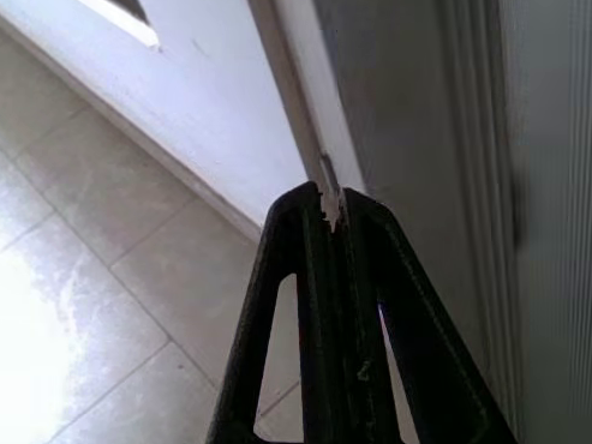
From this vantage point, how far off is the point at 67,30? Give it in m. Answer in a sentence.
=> I'd say 1.98 meters.
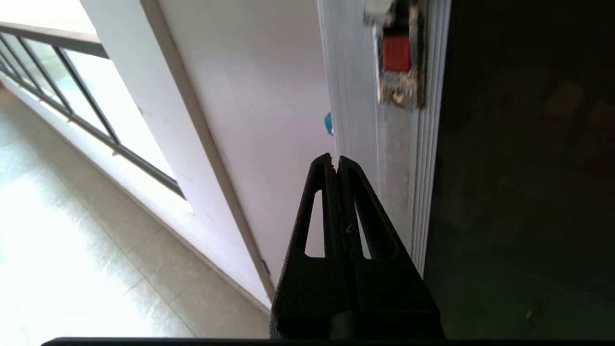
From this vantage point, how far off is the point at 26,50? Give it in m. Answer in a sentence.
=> I'd say 2.41 meters.
